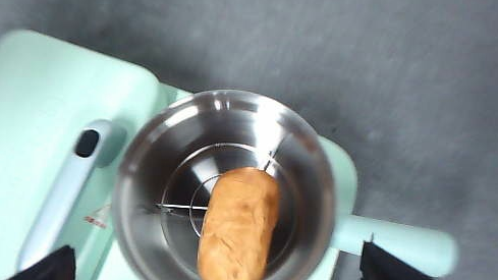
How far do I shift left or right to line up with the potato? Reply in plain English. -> Approximately 1.5cm right.
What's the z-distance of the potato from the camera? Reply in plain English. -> Roughly 30.4cm from the viewpoint.
